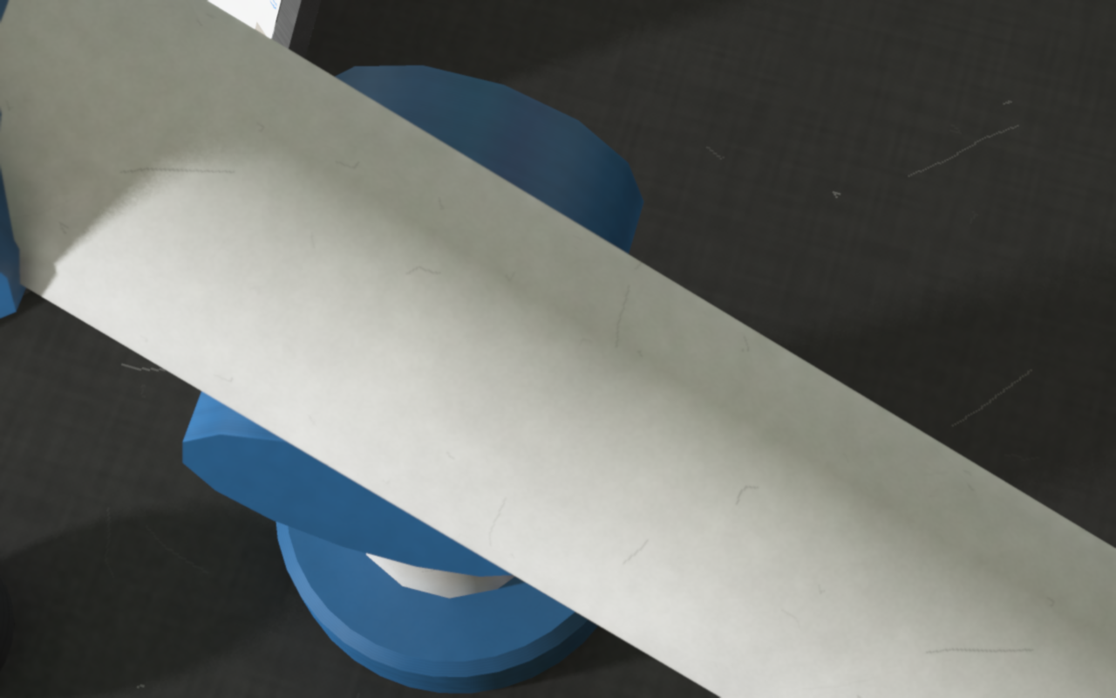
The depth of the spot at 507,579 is 55.6 cm.
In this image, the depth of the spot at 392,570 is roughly 54.6 cm.
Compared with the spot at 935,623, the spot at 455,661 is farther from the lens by 21.5 cm.
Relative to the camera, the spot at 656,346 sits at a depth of 33.8 cm.
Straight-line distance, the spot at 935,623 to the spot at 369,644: 25.5 cm.
